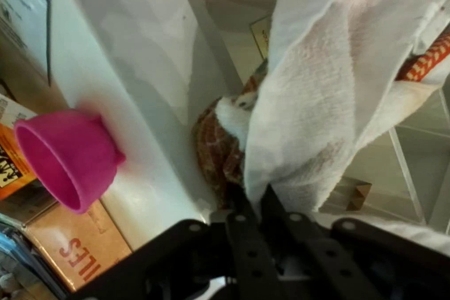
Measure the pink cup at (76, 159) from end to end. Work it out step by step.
Physical size ≈ 5.2 cm
Edges: (48, 113), (99, 197)
Size in pixels = √((99 − 48)² + (197 − 113)²) = 98 px
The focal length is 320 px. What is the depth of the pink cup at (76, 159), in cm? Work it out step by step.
Distance from the camera = focal length × physical size ÷ size in pixels = 320 × 5.2 ÷ 98 = 17.0 cm
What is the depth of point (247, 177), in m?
0.144
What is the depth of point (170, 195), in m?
0.172
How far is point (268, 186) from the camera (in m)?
0.150
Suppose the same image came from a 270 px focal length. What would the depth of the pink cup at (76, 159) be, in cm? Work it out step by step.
Distance from the camera = focal length × physical size ÷ size in pixels = 270 × 5.2 ÷ 98 = 14.3 cm
